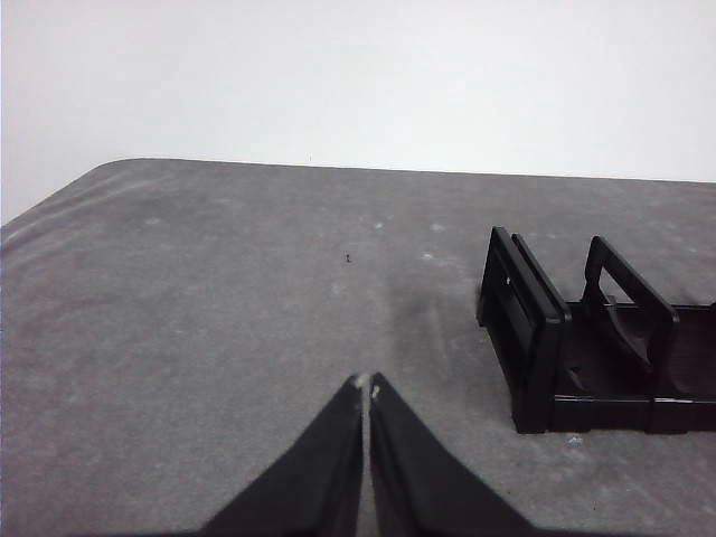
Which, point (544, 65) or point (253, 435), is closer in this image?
point (253, 435)

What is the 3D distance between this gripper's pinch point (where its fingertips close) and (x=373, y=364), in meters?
0.227

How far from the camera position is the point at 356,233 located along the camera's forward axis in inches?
21.04

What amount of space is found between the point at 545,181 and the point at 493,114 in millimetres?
118

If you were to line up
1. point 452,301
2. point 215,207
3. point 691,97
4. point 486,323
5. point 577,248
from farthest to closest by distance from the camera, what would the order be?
point 691,97, point 215,207, point 577,248, point 452,301, point 486,323

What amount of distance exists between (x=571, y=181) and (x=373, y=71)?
31.5cm

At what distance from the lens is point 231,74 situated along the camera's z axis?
0.682 m

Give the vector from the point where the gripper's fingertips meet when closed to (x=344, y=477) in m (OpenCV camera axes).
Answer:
(-0.005, 0.006, -0.035)

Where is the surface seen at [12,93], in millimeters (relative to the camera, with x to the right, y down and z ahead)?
(-483, -241, 694)

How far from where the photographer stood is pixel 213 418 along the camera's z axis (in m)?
0.298

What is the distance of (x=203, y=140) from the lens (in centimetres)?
72.5

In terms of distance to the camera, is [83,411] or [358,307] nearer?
[83,411]

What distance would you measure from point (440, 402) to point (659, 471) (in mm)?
123

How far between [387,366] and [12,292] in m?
0.306

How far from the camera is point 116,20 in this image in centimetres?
65.2

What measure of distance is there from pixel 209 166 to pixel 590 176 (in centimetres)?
54.7

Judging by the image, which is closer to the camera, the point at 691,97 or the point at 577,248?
the point at 577,248

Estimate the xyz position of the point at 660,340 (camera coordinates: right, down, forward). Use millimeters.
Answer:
(174, 42, 302)

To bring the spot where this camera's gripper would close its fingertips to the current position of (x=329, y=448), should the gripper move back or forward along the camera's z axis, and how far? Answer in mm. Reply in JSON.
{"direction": "back", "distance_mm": 36}

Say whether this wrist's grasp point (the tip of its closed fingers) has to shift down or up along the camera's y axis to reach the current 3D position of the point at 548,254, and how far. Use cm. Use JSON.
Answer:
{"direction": "up", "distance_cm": 4.5}

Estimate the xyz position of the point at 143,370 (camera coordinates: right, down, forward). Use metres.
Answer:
(-0.145, 0.066, 0.332)

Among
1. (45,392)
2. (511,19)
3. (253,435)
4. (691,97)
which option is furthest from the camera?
(691,97)

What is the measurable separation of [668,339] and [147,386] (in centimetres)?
31.4

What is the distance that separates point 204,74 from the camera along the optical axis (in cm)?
68.2

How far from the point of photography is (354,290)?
0.432m

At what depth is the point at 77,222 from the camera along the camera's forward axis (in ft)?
1.741

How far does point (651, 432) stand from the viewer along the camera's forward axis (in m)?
0.301
